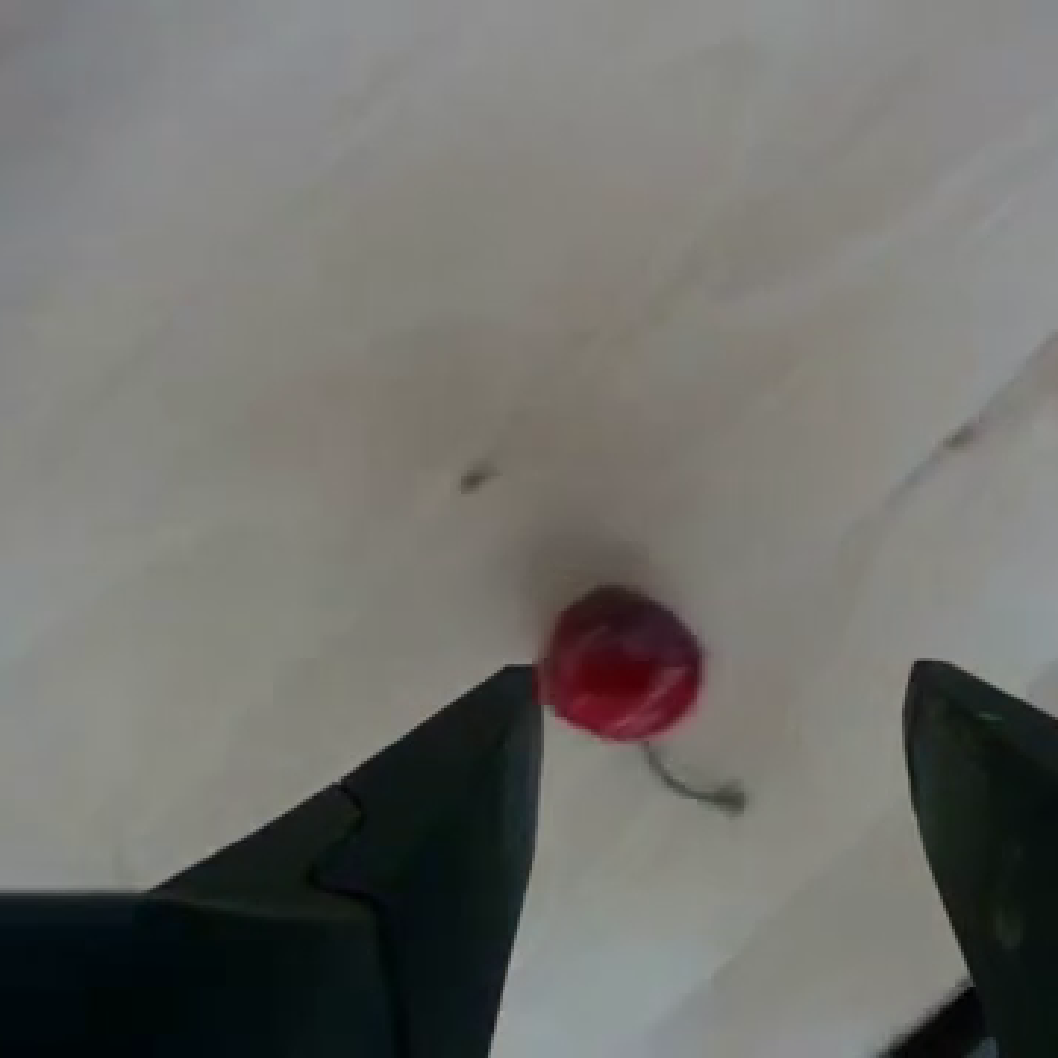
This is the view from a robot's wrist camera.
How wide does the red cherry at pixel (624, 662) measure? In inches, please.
Somewhere near 0.9 in.
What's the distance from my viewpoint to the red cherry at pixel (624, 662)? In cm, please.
Close to 14.1 cm.
